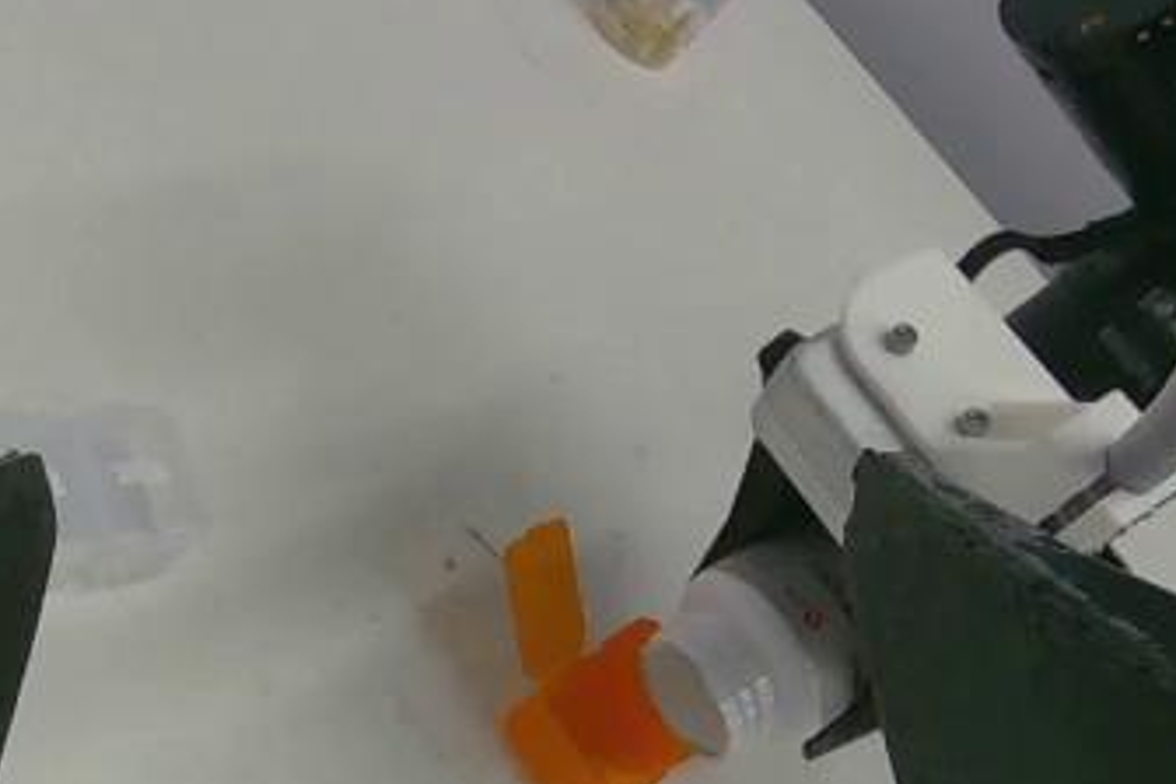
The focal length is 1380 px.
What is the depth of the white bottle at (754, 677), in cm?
34.1
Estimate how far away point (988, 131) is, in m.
0.81
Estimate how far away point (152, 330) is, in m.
0.40
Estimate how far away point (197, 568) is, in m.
0.36
